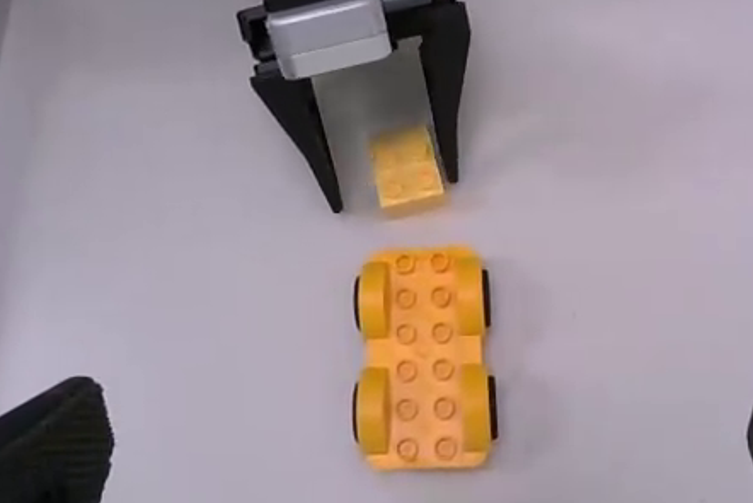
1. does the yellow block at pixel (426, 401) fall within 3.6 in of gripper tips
No.
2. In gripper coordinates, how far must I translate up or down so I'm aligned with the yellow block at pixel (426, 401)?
Down: 5.5 in.
